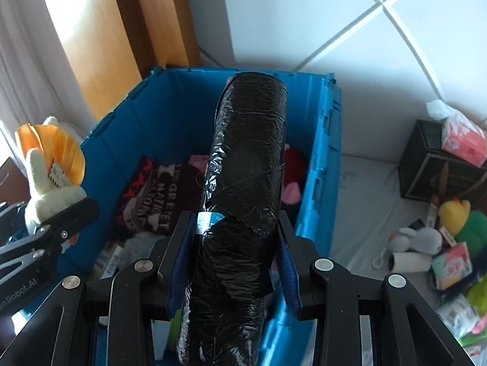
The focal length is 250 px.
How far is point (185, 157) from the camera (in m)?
0.673
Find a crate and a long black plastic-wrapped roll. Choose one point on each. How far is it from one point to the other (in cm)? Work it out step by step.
Crate: at (163, 121), depth ≈ 57.3 cm
Long black plastic-wrapped roll: at (233, 251), depth ≈ 9.2 cm
Offset in the image plane ≈ 20.2 cm
Depth offset = 57.3 − 9.2 = 48.1 cm
Straight-line distance = √(offset in the image plane² + depth offset²) = √(20.2² + 48.1²) = 52.2 cm
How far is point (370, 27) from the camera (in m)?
0.429
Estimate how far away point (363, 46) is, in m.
0.467
